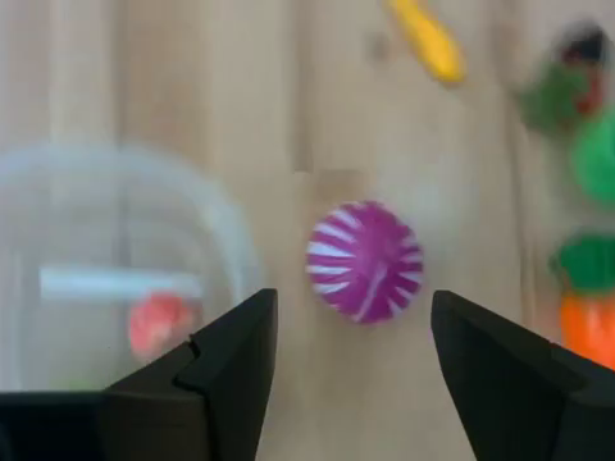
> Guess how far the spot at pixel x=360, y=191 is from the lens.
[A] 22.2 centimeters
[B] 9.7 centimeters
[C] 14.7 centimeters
[A]
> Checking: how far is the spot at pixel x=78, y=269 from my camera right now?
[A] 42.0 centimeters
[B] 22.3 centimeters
[B]
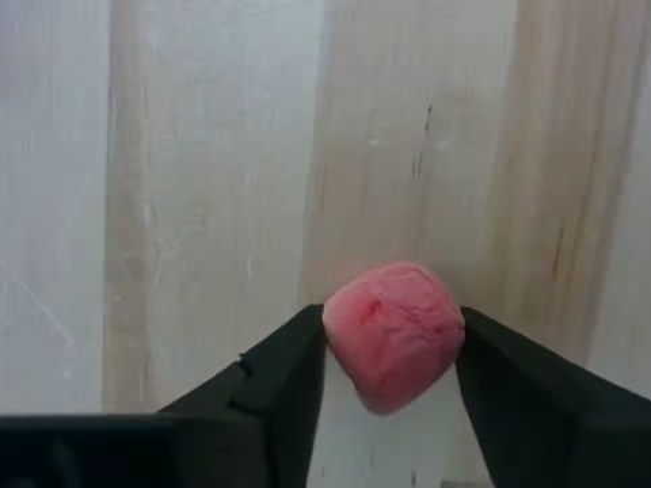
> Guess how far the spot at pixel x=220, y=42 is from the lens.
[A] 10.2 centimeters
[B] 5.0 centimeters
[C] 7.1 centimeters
[A]
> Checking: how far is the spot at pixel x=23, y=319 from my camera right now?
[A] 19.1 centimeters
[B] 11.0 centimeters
[B]
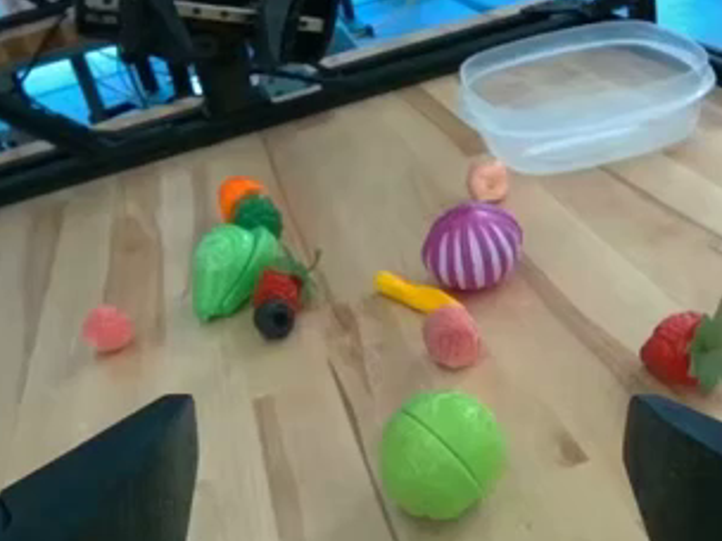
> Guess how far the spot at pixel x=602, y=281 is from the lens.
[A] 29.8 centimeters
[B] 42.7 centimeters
[B]
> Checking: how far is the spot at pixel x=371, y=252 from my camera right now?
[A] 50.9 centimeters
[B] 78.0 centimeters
[A]
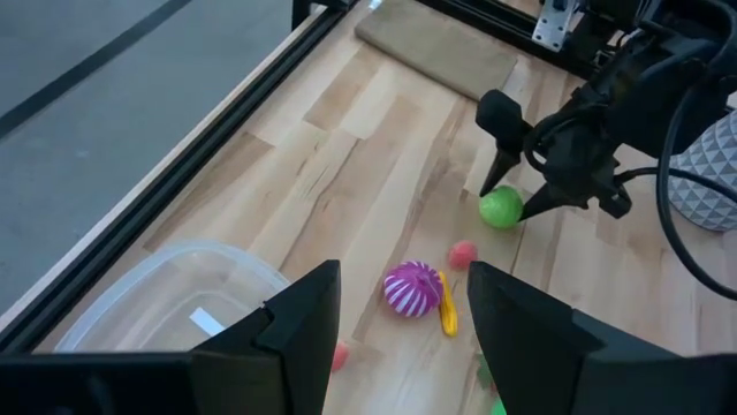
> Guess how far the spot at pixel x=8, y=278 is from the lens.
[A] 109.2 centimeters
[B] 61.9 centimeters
[A]
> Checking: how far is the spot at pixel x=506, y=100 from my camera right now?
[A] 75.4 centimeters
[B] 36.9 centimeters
[B]
